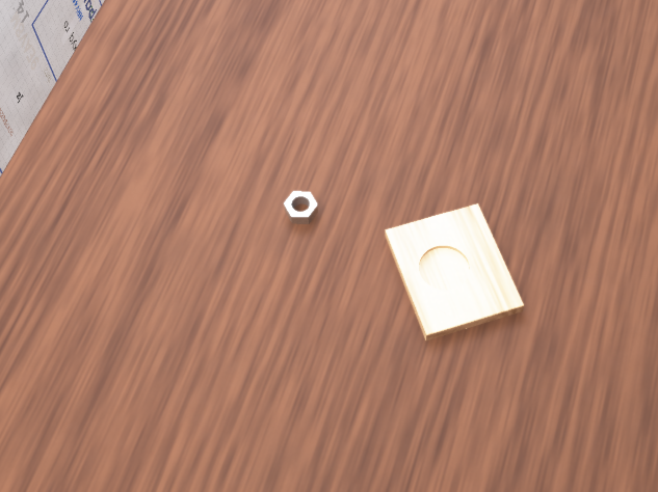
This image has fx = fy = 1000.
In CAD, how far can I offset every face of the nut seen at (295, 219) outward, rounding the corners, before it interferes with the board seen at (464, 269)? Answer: Roughly 48 millimetres.
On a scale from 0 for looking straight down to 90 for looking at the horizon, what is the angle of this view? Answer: Roughly 30°.
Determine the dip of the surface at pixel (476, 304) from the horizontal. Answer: Roughly 0°.
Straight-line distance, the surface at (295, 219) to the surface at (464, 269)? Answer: Roughly 116 millimetres.
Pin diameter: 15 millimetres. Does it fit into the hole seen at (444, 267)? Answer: Yes.
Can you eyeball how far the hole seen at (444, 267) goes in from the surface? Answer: Roughly 3 millimetres.
